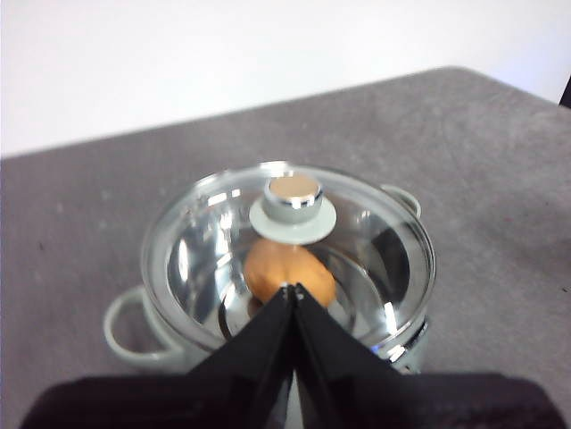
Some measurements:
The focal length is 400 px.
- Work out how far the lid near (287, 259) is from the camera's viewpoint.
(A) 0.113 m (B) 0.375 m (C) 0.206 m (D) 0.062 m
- B
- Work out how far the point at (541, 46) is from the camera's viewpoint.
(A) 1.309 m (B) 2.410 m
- A
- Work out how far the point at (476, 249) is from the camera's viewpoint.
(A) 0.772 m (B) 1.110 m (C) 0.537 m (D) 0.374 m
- C
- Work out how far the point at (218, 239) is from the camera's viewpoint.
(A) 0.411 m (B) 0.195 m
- A
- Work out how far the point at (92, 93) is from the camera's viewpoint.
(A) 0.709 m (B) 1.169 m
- A
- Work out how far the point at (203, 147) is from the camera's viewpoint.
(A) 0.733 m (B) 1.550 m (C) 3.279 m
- A
